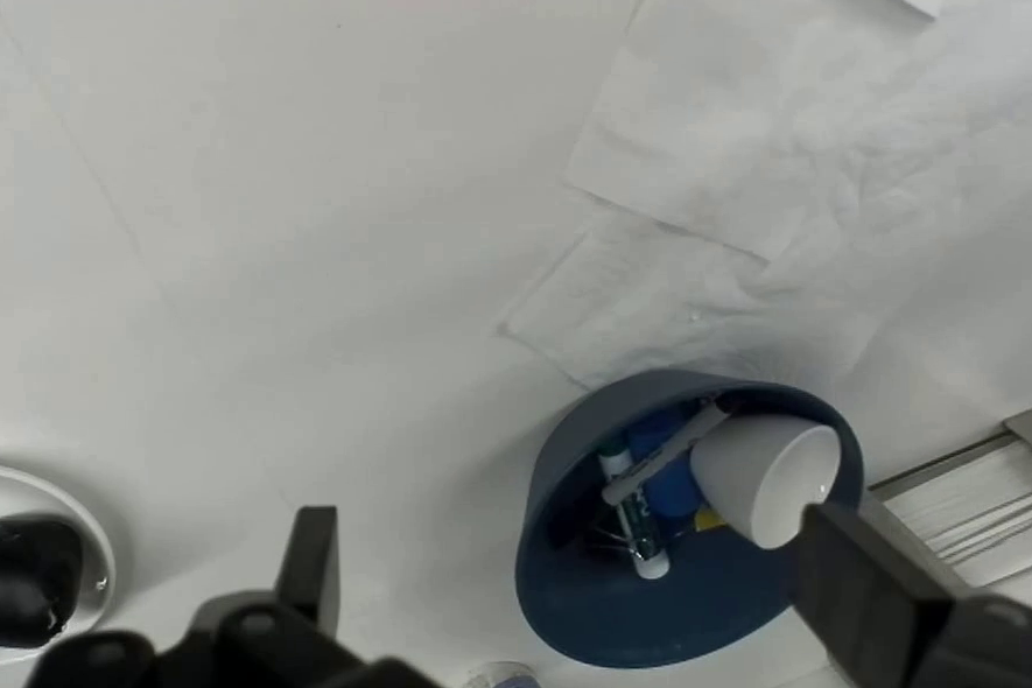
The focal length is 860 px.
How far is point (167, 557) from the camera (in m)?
0.43
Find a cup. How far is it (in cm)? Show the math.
Location: (765, 458)
Opposite edges: (723, 518), (801, 419)
Apparent size = sqrt((801 - 723)^2 + (518 - 419)^2) = 126 px
Real size: about 5.6 cm
Depth = focal length * real size / apparent size = 860 * 5.6 / 126 = 38.2 cm
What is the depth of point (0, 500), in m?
0.39
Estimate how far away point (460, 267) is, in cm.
37.6
